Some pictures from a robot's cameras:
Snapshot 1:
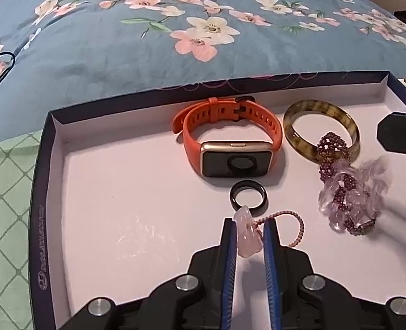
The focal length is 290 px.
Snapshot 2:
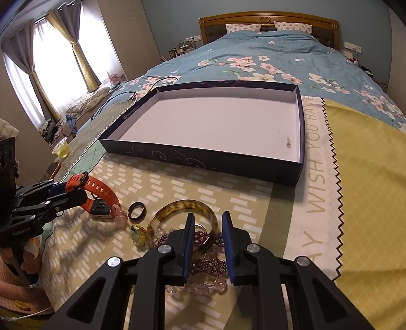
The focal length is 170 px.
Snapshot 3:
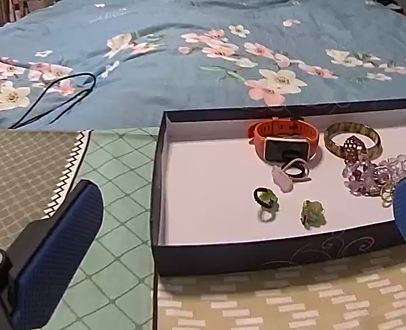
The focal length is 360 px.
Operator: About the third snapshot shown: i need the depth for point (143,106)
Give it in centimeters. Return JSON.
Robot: {"answer_cm": 57.0}
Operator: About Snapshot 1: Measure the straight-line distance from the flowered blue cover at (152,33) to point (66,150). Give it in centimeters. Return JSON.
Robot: {"answer_cm": 28.3}
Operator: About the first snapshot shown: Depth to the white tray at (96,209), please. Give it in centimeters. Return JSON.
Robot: {"answer_cm": 16.5}
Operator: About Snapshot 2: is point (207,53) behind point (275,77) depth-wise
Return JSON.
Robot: {"answer": true}
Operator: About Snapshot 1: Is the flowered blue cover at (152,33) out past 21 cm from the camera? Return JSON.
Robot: {"answer": true}
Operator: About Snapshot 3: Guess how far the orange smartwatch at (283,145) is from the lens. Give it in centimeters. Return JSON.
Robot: {"answer_cm": 33.3}
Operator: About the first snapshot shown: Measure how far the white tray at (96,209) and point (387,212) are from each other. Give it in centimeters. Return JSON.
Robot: {"answer_cm": 19.0}
